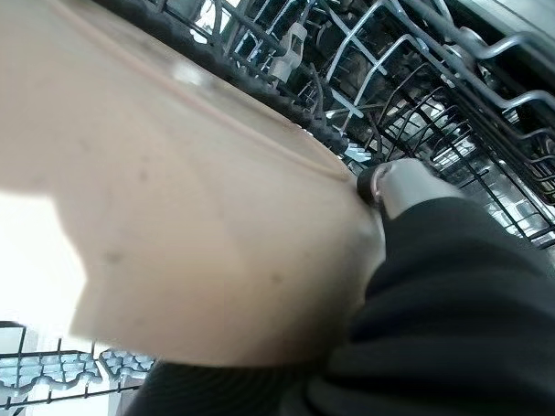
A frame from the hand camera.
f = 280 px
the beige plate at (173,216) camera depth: 6.4 cm.
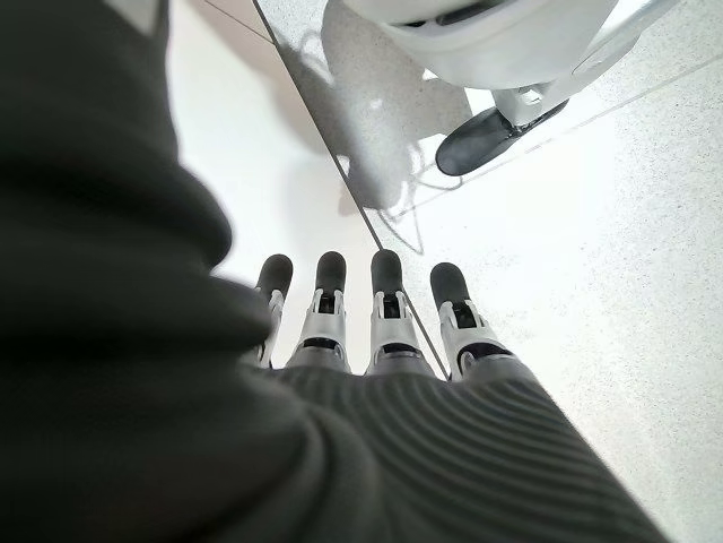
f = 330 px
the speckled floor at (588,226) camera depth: 48.3 cm.
